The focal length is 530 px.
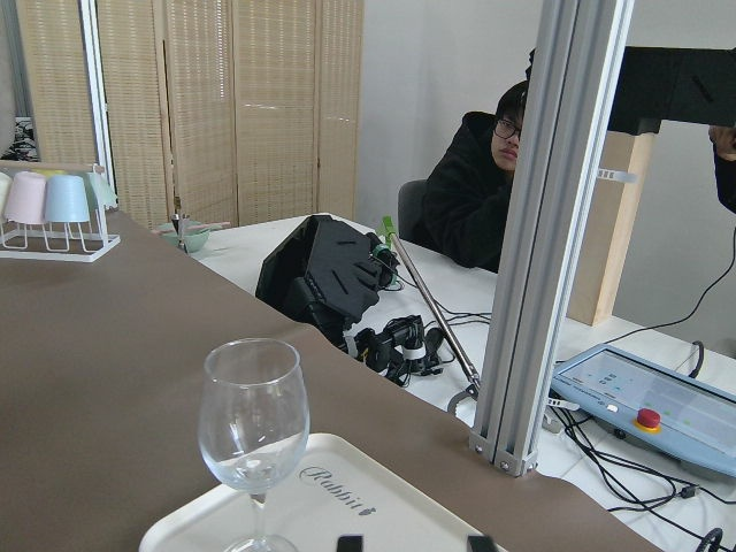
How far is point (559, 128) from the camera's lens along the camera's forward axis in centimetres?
44.1

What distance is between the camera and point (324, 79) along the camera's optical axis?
7.790 ft

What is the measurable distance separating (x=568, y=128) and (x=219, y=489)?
0.448m

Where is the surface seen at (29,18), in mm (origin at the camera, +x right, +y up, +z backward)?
(-990, 744, -1538)

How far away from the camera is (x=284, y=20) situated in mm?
2139

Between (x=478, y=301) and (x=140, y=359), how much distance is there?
759 mm

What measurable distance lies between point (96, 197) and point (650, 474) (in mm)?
1078

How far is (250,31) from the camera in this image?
2.055 m

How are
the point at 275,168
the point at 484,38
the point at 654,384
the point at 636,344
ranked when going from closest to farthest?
the point at 654,384 < the point at 636,344 < the point at 275,168 < the point at 484,38

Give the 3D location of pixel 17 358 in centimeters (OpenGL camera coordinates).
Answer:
(-47.0, -11.2, -70.8)

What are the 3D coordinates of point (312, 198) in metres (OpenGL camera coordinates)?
(-0.271, 0.361, -2.523)

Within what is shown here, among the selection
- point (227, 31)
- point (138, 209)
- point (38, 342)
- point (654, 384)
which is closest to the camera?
point (38, 342)

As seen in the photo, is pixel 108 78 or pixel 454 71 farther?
pixel 454 71

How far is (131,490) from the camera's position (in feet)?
1.668

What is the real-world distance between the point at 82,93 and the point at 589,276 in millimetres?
1584

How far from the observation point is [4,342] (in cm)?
74.3

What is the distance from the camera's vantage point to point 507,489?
532mm

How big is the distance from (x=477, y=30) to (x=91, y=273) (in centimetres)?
225.8

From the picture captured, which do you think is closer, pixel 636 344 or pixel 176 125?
pixel 636 344

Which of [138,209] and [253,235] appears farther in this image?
[138,209]

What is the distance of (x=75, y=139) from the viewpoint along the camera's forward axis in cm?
170.7

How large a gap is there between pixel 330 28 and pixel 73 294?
1832 mm

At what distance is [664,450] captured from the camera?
2.367 ft
